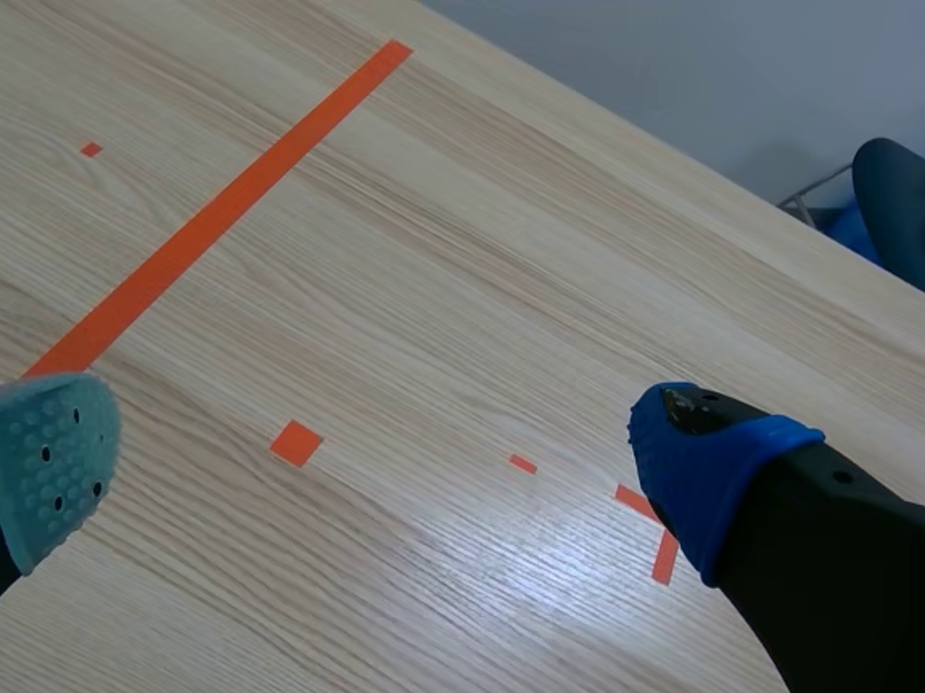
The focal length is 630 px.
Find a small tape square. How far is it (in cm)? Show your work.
Pixel: (293, 442)
Endpoints: (280, 431), (310, 456)
Apparent span = sqrt((310 - 280)^2 + (456 - 431)^2) = 39 px
Physical span ≈ 1.9 cm
Depth = focal length * physical span / apparent span = 630 * 1.9 / 39 = 30.7 cm
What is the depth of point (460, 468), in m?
0.333
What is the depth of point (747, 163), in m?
1.479
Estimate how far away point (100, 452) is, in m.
0.105
